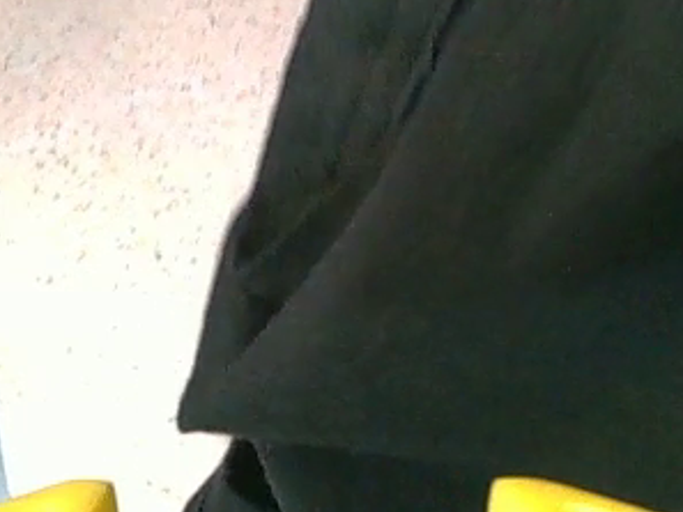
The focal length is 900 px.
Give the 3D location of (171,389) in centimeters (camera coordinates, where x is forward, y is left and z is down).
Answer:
(36.2, 6.8, 5.3)

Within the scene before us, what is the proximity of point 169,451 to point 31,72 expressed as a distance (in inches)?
11.12

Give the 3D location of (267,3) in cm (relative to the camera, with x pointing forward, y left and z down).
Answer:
(52.4, 4.4, -15.0)

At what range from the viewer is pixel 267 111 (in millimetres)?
461

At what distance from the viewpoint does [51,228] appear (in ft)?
1.42

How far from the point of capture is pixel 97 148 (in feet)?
1.53

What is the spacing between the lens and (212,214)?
0.42 metres

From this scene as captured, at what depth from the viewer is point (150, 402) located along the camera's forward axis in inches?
14.16

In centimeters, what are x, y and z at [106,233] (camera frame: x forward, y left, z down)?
(42.5, 11.2, -1.1)

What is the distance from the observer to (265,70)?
48.4 centimetres

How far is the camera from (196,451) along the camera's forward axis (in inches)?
13.50

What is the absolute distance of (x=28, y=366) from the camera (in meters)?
0.38

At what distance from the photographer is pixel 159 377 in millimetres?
366
